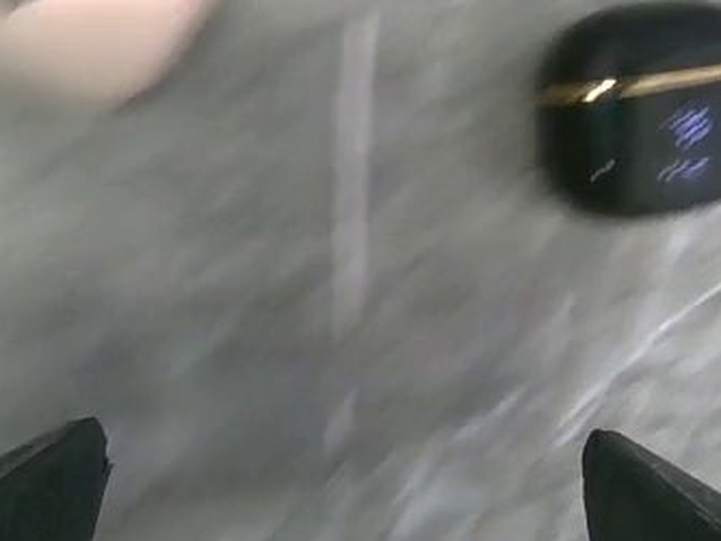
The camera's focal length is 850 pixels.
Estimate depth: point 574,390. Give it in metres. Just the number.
0.20
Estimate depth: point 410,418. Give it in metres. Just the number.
0.19
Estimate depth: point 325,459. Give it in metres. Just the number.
0.18
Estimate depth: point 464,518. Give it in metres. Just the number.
0.20
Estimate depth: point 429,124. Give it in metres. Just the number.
0.18
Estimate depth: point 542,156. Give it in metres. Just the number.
0.19
